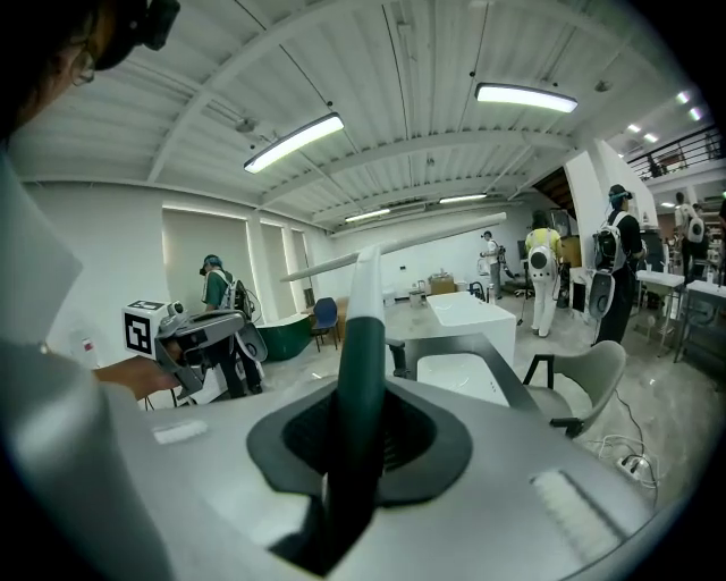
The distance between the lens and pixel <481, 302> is 2.04 meters.
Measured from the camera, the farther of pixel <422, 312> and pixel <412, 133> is pixel <422, 312>.
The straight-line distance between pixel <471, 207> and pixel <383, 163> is 3.30 meters.
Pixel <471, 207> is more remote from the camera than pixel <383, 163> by 1.68 meters.
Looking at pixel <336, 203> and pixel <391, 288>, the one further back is pixel <391, 288>.
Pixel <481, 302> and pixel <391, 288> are 3.71 meters apart.
